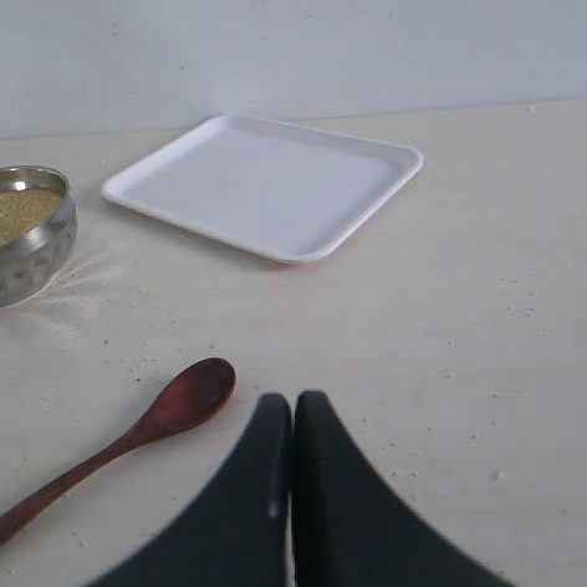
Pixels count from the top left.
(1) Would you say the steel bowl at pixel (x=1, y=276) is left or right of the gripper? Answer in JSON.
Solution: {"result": "left"}
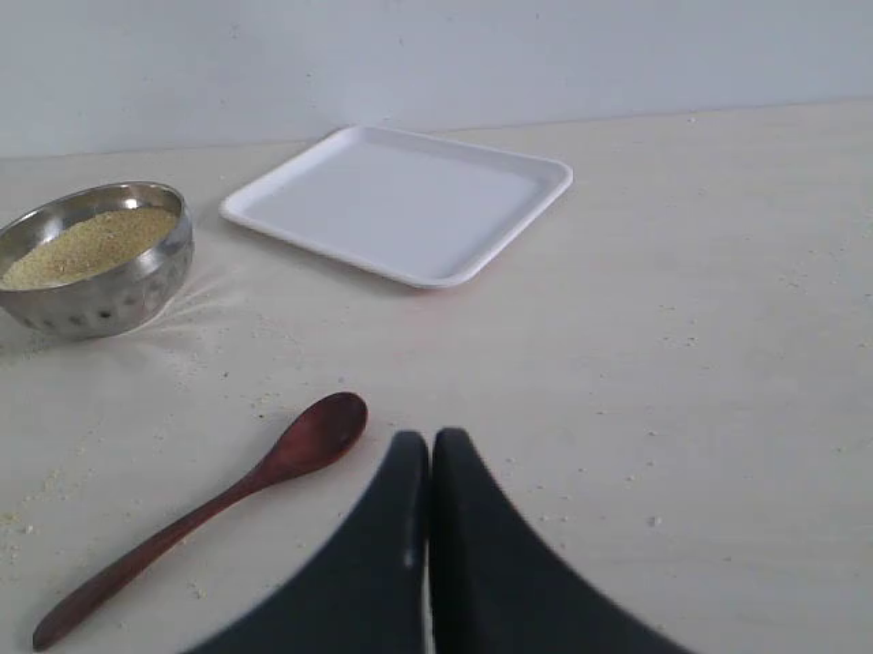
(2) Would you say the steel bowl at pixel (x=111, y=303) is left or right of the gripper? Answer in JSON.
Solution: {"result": "left"}
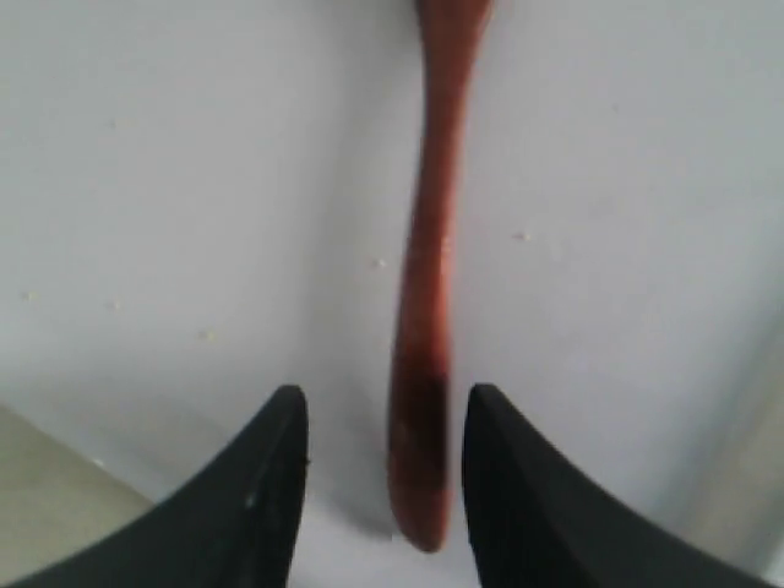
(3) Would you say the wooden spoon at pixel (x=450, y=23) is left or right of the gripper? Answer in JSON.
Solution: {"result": "right"}
